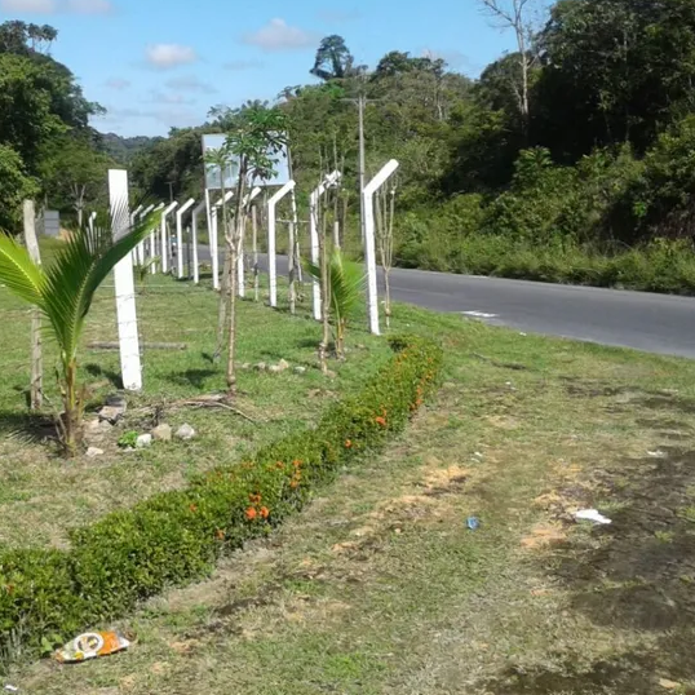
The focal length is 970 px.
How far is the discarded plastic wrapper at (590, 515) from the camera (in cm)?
534.4
